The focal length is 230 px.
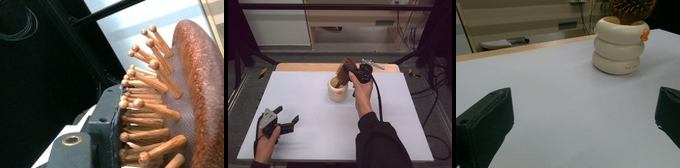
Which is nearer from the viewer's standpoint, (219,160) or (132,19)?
(219,160)

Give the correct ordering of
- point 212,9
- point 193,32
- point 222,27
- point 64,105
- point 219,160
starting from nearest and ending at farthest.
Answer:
point 219,160, point 193,32, point 212,9, point 222,27, point 64,105

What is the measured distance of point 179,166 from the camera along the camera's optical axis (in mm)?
78

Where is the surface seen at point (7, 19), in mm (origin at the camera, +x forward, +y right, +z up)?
(1360, -564, 358)

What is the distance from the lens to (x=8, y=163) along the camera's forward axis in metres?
1.29

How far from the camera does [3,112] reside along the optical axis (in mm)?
1300

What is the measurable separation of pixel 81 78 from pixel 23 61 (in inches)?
14.79

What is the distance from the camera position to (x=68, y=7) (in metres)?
1.38

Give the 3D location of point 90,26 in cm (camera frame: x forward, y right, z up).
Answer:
(138.5, -11.9, 34.2)

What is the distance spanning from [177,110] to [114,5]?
112.0 cm

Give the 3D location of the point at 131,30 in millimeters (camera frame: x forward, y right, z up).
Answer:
(1530, 135, 361)

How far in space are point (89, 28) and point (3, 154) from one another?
83.1 centimetres

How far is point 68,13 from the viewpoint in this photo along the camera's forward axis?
1399 millimetres

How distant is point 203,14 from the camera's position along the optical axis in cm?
121.2

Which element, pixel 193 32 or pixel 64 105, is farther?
pixel 64 105

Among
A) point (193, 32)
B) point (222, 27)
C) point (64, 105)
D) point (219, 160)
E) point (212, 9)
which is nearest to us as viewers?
point (219, 160)

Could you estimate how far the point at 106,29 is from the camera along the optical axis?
165.0cm

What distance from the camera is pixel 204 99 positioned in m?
0.07

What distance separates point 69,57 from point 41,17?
0.959 feet

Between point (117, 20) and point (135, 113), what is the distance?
151.7 cm

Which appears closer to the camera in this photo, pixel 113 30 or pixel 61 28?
pixel 61 28

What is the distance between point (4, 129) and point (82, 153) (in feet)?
4.46

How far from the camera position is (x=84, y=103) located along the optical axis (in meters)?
1.62
